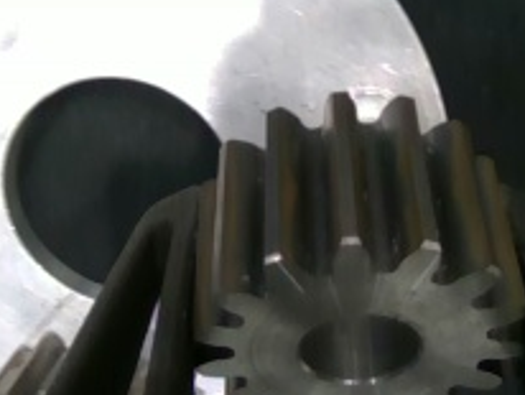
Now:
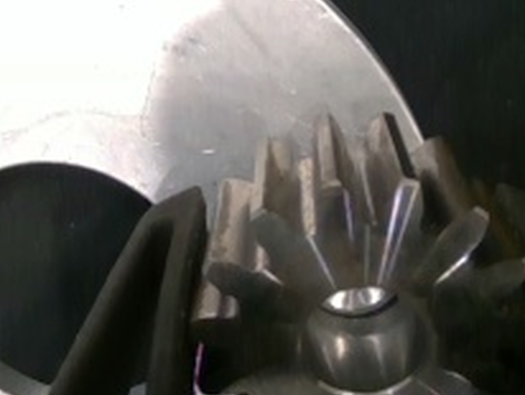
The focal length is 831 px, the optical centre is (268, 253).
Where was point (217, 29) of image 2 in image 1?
out of view
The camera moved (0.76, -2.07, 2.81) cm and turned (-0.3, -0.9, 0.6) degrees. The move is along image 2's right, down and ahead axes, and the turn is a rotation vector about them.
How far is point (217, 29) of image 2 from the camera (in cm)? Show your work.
Match in image 1: out of view, so can't triangulate
Estimated depth ≈ 13.1 cm
